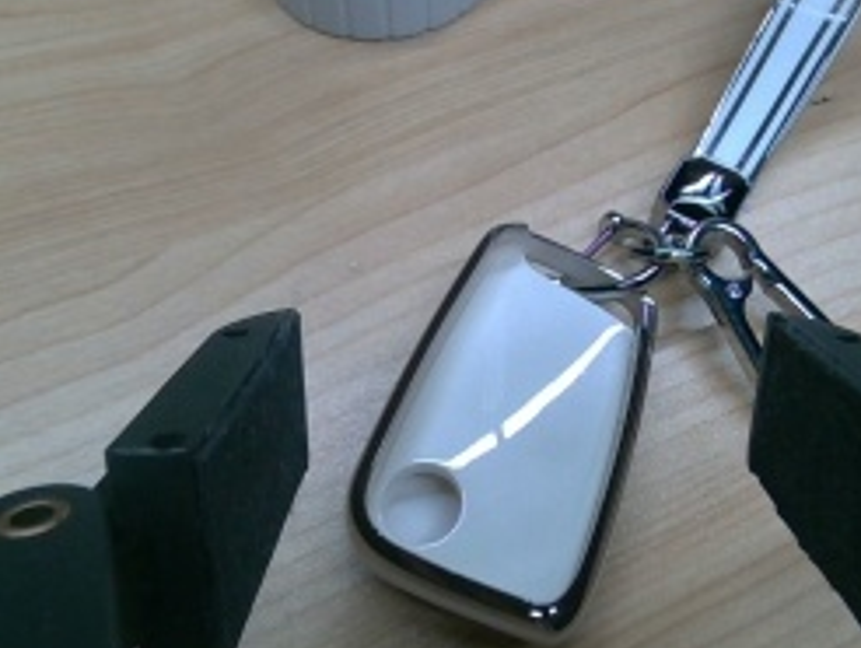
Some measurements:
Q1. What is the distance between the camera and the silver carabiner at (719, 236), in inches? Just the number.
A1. 6.0

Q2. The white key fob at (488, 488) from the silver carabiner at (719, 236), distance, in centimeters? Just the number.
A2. 7.2

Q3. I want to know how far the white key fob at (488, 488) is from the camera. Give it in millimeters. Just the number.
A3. 121

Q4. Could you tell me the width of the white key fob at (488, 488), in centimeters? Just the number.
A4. 4.1

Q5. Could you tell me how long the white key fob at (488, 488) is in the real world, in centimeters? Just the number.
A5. 6.7

